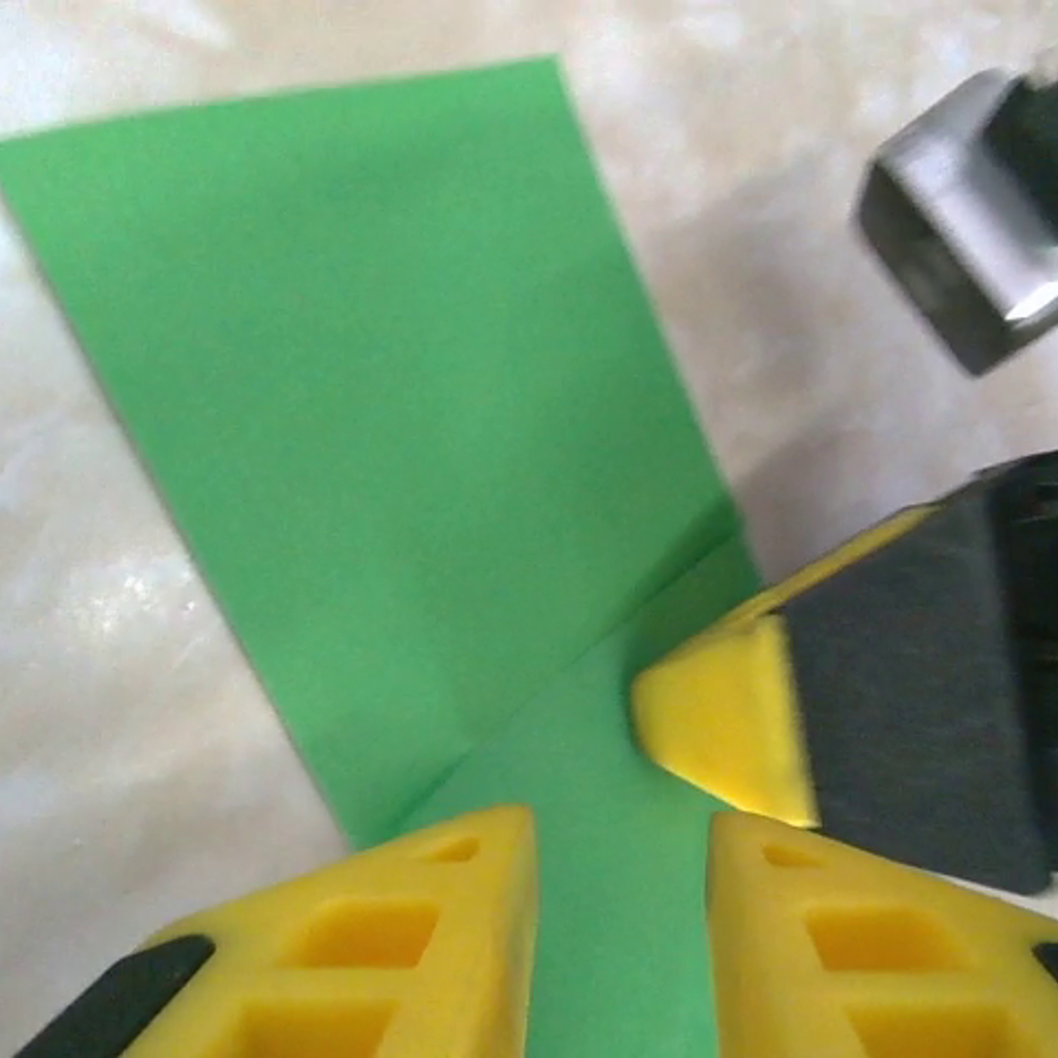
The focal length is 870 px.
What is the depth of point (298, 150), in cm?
13.2
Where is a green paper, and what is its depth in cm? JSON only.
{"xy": [358, 309], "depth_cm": 13.6}
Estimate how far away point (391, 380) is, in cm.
13.8
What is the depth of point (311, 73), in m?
0.134
